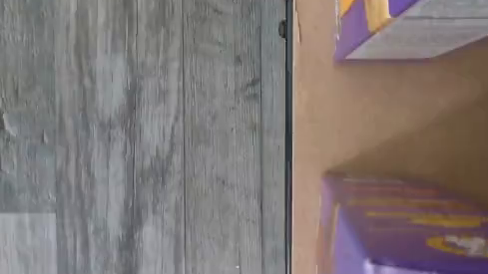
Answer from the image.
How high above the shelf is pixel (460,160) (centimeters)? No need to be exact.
Roughly 0 centimeters
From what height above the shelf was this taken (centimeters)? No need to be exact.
Roughly 30 centimeters
